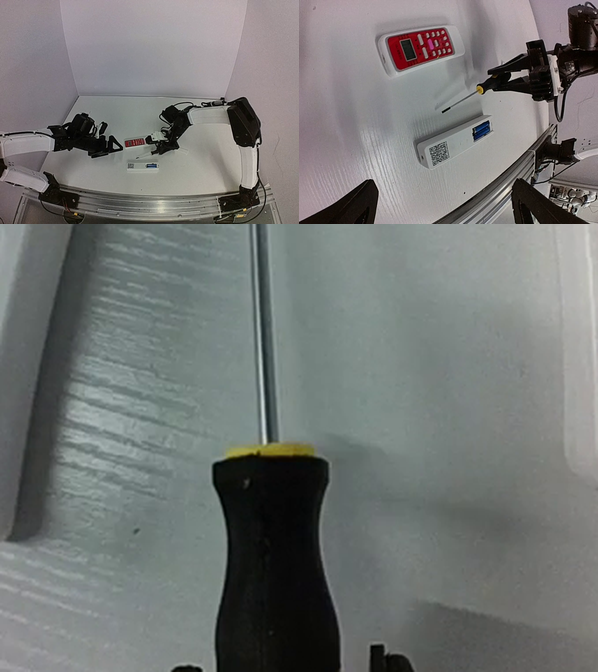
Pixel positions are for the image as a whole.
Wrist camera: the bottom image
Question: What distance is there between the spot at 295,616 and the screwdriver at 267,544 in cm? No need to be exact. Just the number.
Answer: 1

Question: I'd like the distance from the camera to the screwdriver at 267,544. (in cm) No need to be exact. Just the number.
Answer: 9

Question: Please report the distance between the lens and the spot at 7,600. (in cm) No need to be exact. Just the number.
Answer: 12

